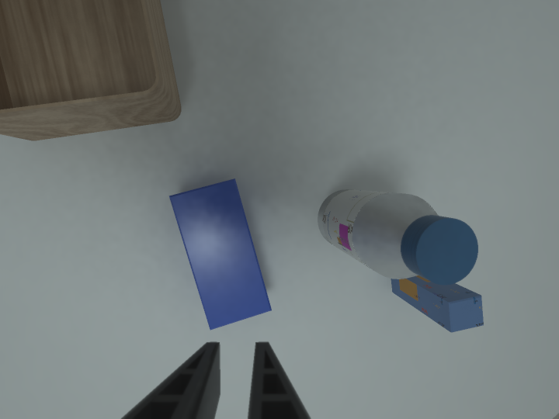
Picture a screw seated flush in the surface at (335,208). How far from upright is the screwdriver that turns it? 90 degrees
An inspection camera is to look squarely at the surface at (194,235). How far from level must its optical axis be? 90 degrees
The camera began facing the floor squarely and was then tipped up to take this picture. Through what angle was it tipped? 10 degrees
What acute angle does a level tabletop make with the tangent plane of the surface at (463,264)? 0 degrees
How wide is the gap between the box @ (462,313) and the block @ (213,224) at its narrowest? 0.107 meters
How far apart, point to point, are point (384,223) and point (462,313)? 0.092 meters
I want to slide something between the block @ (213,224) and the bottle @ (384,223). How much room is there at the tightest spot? 0.055 meters
